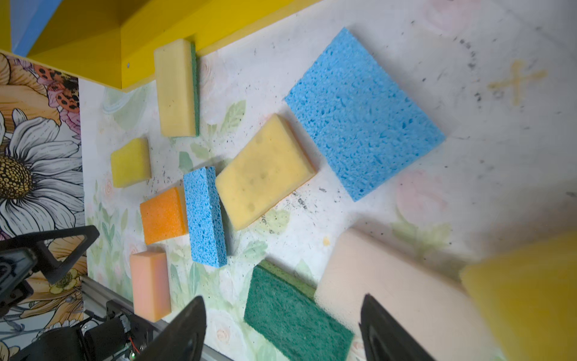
The left/right displacement of the yellow sponge at (131, 158) relative to the tool tip is 27.9 cm to the left.
The forward offset of the light blue sponge at (371, 132) from the gripper's fingertips along the gripper's pointing direction is 10.7 cm.
The light blue sponge at (371, 132) lies to the gripper's right.
Counting only the direction the gripper points, the yellow sponge at (131, 158) is ahead of the jaw tips by 30.3 cm.
The tool-frame vertical offset from the gripper line to the light blue sponge at (371, 132) comes out to 5.3 cm up.
